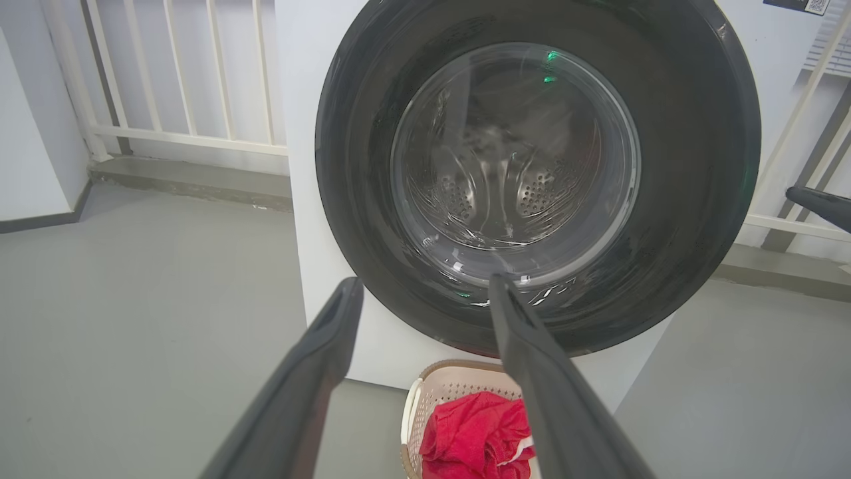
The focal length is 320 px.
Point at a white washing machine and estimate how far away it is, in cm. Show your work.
Pixel: (527, 137)
Opposite edges: (294, 205), (747, 205)
Apparent size = 747 - 294 = 453 px
Physical size ~ 57.6 cm
Distance = focal length * physical size / apparent size = 320 * 57.6 / 453 = 40.7 cm
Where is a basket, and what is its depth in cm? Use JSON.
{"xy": [450, 380], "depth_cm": 56.9}
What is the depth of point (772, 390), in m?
0.803
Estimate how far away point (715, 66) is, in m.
0.301
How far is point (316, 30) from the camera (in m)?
0.375
